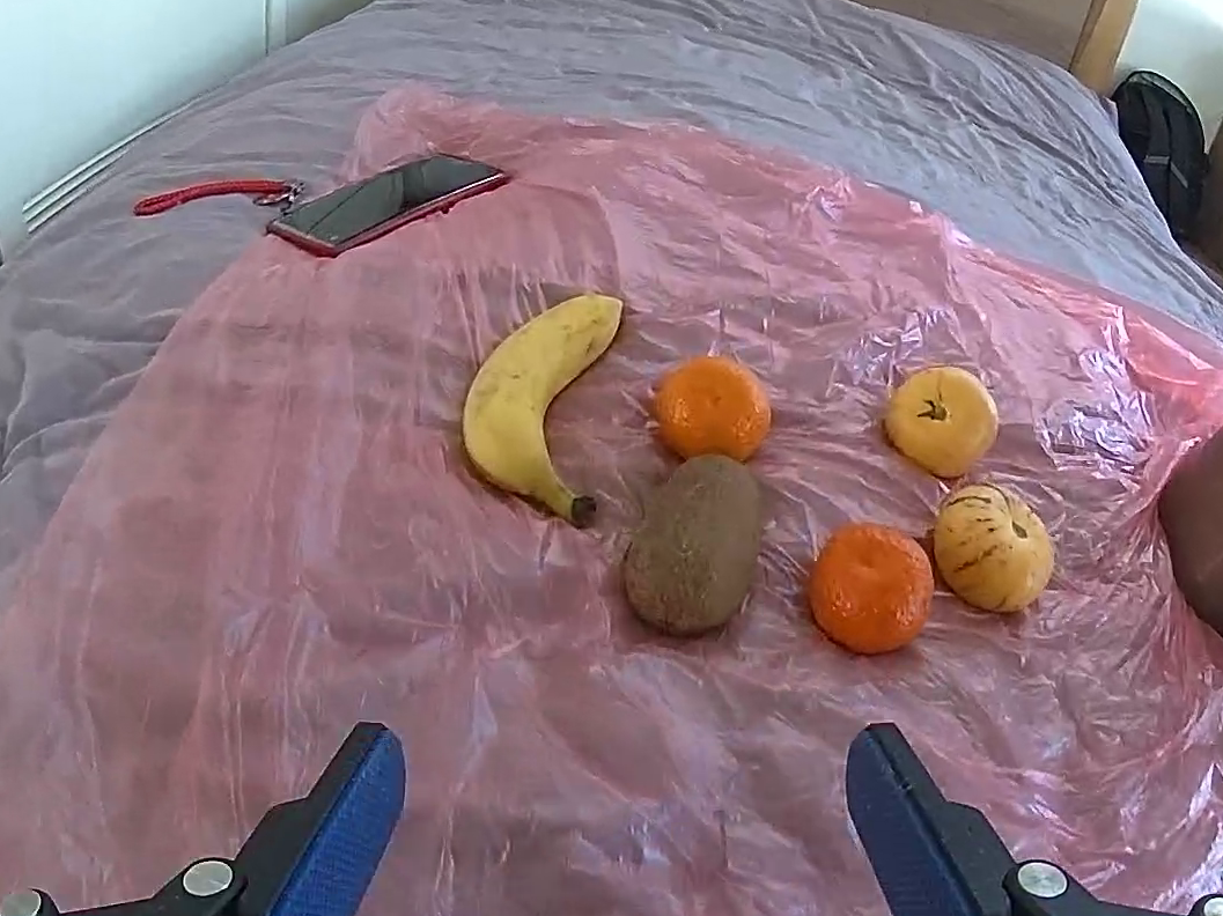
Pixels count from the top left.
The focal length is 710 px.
To fit around the kiwi near x=689, y=566, the fingers should spread 0.04 m.
The banana near x=554, y=347 appears at a camera distance of 0.29 m.
Of the kiwi near x=689, y=566 and the phone near x=348, y=216, the more distant from the viewpoint is the phone.
